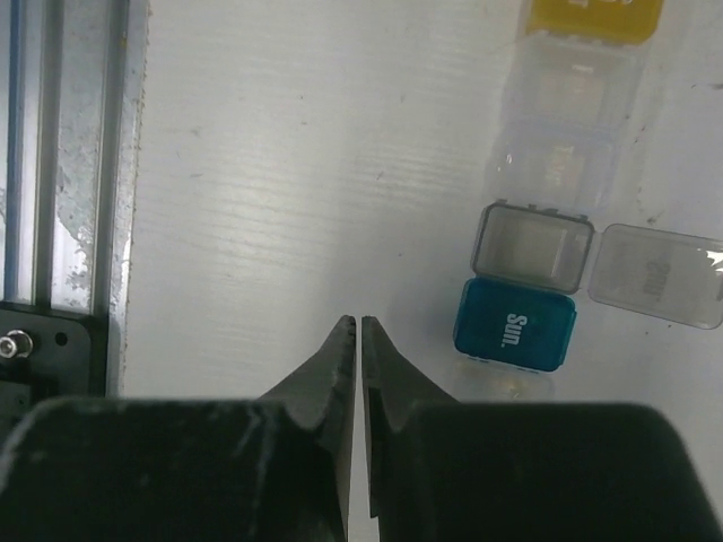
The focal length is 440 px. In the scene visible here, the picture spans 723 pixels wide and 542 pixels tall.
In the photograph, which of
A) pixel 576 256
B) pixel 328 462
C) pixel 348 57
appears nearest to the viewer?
pixel 328 462

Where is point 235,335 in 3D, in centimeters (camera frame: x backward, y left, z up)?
(-19.4, 5.6, -2.7)

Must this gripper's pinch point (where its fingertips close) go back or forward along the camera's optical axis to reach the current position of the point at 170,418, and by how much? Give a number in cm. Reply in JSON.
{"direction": "back", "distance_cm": 11.6}

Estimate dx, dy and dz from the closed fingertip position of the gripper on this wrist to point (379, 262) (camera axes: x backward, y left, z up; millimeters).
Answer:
(-34, -8, 22)

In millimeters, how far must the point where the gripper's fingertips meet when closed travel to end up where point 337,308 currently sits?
39

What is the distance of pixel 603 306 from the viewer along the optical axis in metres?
0.18

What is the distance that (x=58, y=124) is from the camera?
0.20m

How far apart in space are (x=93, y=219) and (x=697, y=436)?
0.903 ft

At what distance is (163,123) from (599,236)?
0.18 metres

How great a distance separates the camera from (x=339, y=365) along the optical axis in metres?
0.10

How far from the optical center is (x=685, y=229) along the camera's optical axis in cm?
16.9

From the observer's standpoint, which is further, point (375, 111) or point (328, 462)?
point (375, 111)

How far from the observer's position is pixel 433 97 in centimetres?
17.4

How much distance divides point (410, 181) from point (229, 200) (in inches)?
3.02

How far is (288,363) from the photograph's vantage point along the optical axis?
7.57 inches

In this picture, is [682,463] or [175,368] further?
[175,368]

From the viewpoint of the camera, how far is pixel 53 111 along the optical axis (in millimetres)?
195

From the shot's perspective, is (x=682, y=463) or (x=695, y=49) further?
(x=695, y=49)

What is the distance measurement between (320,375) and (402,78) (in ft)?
0.43

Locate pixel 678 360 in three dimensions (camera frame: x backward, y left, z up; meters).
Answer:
(-0.175, -0.127, -0.035)

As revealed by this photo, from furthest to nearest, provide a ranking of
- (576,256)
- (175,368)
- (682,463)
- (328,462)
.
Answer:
1. (175,368)
2. (576,256)
3. (328,462)
4. (682,463)

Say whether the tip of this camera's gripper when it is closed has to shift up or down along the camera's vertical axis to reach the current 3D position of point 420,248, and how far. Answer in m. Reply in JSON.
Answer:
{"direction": "up", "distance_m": 0.028}

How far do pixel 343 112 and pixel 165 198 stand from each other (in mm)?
85

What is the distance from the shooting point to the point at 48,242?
0.20 m

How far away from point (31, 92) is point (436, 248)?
19.3 centimetres

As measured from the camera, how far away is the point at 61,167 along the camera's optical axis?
0.20 metres

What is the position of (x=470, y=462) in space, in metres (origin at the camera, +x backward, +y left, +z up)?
(-0.032, -0.008, -0.014)
